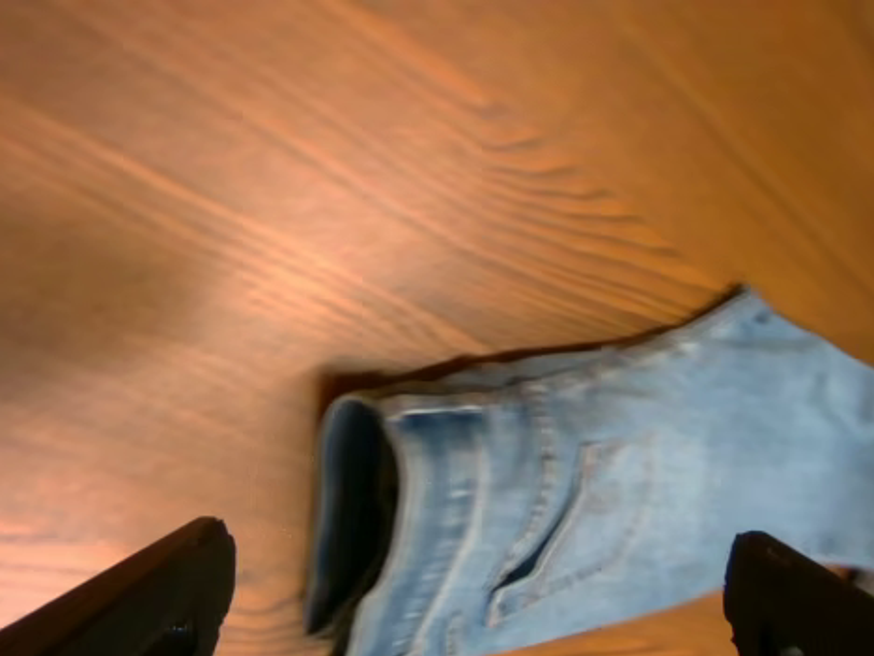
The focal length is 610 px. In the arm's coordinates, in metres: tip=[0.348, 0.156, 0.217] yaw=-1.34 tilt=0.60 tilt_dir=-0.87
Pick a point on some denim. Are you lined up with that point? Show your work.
Denim: pixel (591, 464)
Spot straight below the gripper: (229, 326)
Error right in the picture ≈ 0.202 m
Error up in the picture ≈ -0.100 m
Picture right, in the arm's axes = (cos(yaw), sin(yaw)) = (cos(-1.34), sin(-1.34)) = (0.229, -0.973)
Picture up, in the arm's axes = (-sin(yaw), cos(yaw)) = (0.973, 0.229)
Move = error right · picture right + error up · picture up = 0.202 · (0.229, -0.973) + (-0.100) · (0.973, 0.229) = (-0.051, -0.219) m
Target = tip + move = (0.348, 0.156) + (-0.051, -0.219) = (0.297, -0.063) m
Length of the move = √((-0.051)² + (-0.219)²) = 0.225 m
Lined up (within 0.02 m)? 0.225 ≥ 0.02, so no
